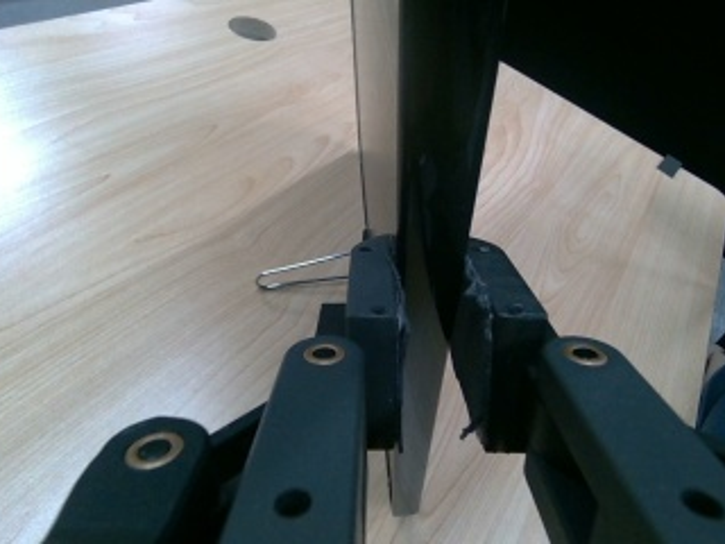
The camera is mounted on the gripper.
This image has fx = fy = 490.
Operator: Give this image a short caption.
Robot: Robot gripper around a dark panel-like object
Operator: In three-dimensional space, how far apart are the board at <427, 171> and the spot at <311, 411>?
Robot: 4.1 cm
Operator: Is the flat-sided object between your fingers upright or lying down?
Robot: Upright
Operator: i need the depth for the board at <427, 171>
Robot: 7.9 cm
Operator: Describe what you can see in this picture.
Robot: Two black gripper fingers are positioned on either side of an upright, dark, flat-sided object on a light wood-grain table, with a thin metal wire loop sticking out to the left.
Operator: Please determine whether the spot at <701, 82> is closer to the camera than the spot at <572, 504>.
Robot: No
